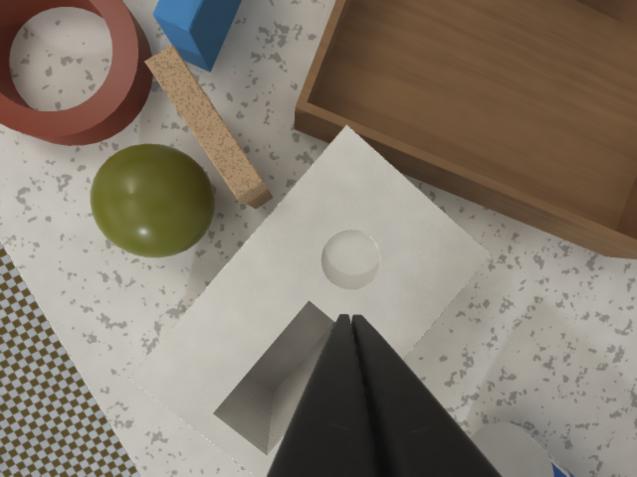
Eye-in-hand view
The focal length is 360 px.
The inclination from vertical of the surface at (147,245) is 39 degrees.
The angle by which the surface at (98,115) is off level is 1 degree.
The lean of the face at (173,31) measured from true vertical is 0 degrees.
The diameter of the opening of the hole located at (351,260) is 3 centimeters.
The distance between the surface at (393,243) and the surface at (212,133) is 10 centimeters.
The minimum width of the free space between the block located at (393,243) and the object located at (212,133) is 1 centimeter.
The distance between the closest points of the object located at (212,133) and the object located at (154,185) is 1 centimeter.
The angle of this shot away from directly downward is 5 degrees.
